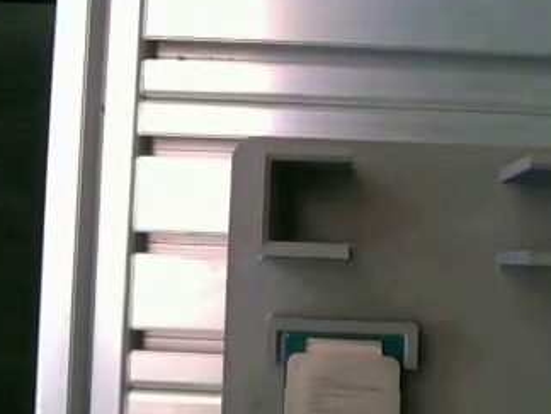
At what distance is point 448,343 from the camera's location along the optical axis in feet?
0.865

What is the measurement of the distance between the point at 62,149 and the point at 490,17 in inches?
7.32

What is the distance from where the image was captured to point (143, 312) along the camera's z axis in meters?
0.282

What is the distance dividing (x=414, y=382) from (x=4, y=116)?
1.064 meters

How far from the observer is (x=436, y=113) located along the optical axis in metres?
0.277

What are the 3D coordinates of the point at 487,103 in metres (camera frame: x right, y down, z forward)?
(0.088, -0.043, 0.276)

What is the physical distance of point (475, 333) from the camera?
0.263m

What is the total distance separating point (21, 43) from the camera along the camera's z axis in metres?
1.180

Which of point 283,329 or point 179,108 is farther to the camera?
point 179,108

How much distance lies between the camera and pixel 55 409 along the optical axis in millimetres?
281

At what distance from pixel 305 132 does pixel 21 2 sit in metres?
1.024

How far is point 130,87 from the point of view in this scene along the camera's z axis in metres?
0.287

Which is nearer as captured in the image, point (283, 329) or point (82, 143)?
point (283, 329)

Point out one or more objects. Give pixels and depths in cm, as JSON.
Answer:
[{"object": "cpu", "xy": [340, 401], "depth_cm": 25.1}]

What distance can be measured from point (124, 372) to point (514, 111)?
0.194 meters

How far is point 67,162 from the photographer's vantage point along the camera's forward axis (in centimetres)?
28.7

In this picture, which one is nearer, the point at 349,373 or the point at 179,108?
the point at 349,373

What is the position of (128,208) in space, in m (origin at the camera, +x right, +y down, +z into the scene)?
(-0.060, 0.001, 0.285)
